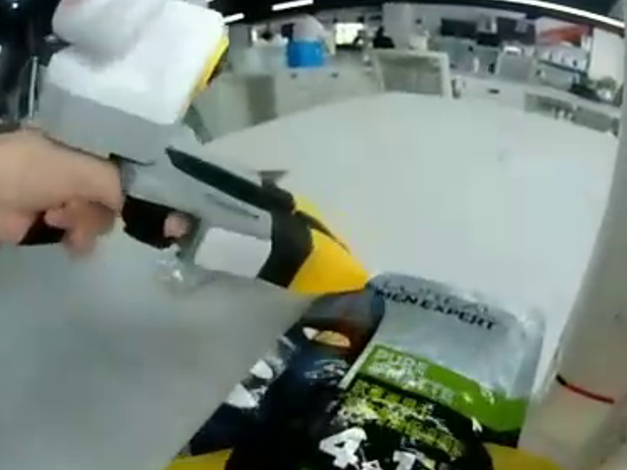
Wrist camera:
* **distance from camera to the spot at [492, 150]:** 453mm
* **the white bench located at [78, 399] camera distance:** 144mm
* **depth of the spot at [509, 458]:** 77mm
* **measured depth of the spot at [165, 399]:** 143mm
* **distance from camera to the spot at [353, 94]:** 2443mm
